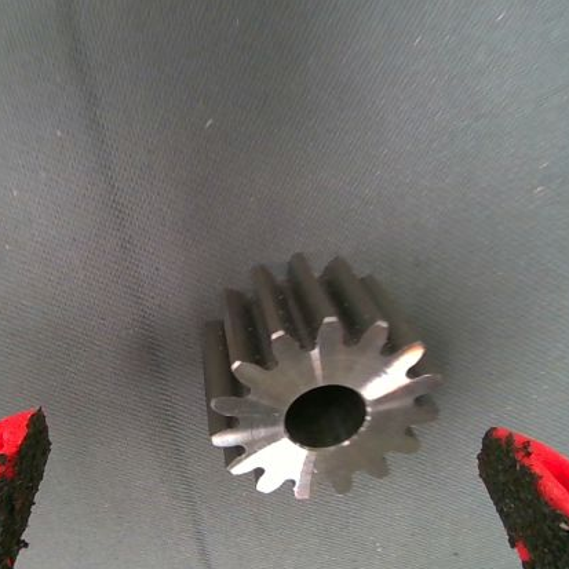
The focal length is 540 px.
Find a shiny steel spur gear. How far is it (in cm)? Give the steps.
Position in the image: (318, 380)
Opposite edges: (214, 441), (401, 317)
Size in the image = √((401 - 214)² + (441 - 317)²) = 224 px
True size ≈ 3.9 cm
Depth = focal length × true size / size in the image = 540 × 3.9 / 224 = 9.4 cm
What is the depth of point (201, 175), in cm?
9.7
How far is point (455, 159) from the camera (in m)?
0.10
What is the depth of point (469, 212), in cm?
10.6
